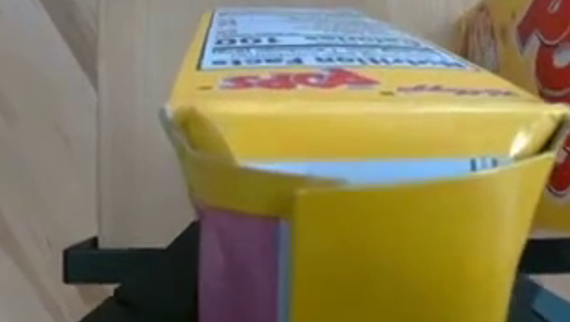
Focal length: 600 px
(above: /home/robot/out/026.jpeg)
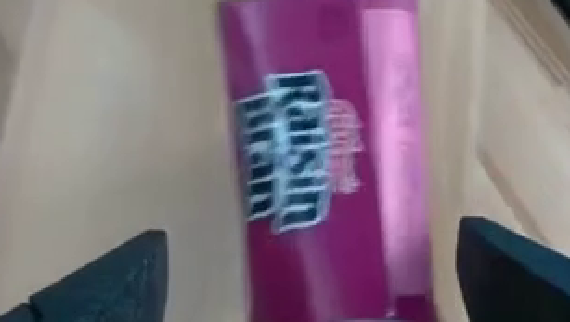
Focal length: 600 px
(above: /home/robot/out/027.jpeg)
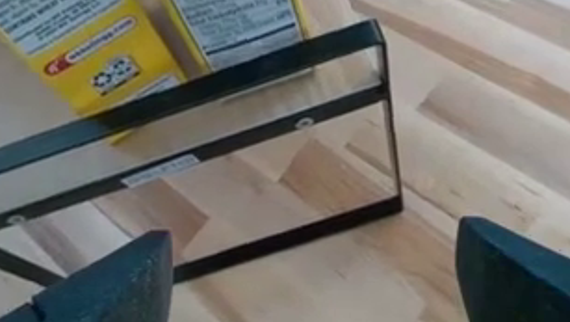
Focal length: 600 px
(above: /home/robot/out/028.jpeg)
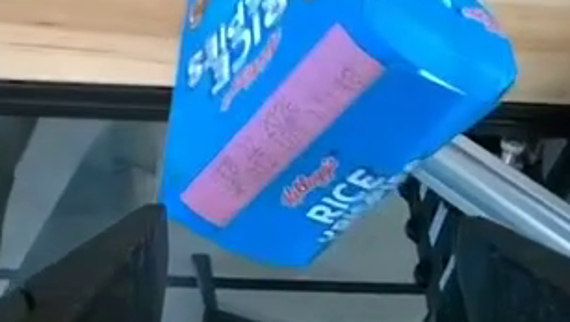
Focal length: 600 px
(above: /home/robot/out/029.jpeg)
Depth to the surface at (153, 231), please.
The depth is 9.8 centimetres.

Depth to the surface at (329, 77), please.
10.9 centimetres from the camera.

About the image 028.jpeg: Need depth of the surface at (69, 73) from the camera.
Depth: 20.4 centimetres.

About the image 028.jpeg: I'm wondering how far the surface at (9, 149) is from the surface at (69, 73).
About 4.2 centimetres, straight-line.

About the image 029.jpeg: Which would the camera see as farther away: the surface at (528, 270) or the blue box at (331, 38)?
I'd go with the blue box at (331, 38).

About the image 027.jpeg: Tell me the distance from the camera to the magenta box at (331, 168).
The depth is 10.5 centimetres.

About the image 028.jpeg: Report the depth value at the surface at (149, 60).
21.8 centimetres or so.

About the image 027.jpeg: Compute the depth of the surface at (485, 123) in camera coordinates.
About 38.3 centimetres from the camera.

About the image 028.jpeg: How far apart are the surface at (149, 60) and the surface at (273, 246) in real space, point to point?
~18.4 centimetres

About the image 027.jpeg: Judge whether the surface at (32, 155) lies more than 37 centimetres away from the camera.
no

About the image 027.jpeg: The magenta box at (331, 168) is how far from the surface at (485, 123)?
Just about 30.3 centimetres.

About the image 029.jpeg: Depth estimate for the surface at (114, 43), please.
25.5 centimetres or so.

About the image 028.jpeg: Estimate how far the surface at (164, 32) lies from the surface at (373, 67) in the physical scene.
roughly 8.2 centimetres

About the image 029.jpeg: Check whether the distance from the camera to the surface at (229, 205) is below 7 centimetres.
no

